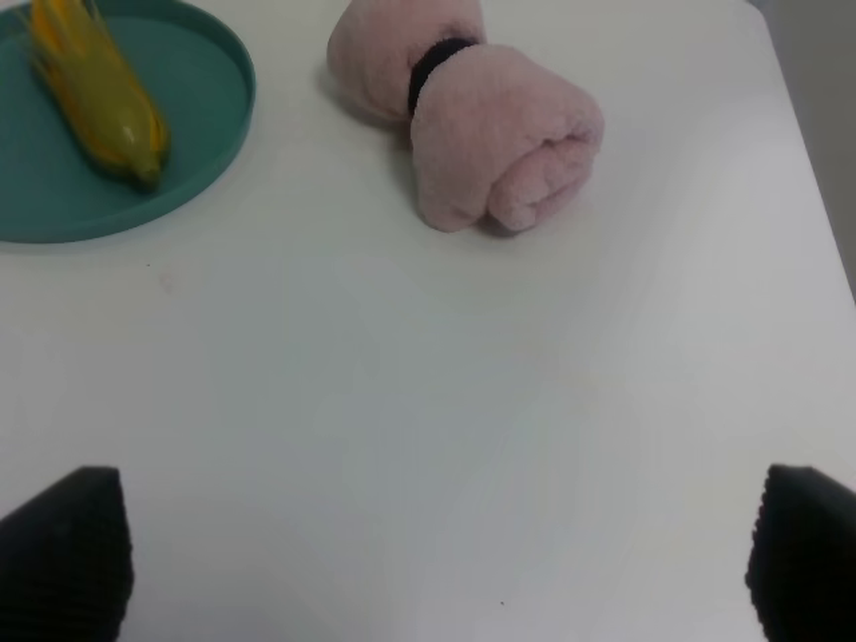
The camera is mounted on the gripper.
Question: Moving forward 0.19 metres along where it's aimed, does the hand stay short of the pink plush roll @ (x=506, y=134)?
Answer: Yes

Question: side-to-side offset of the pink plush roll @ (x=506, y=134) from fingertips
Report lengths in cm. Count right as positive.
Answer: 4.6

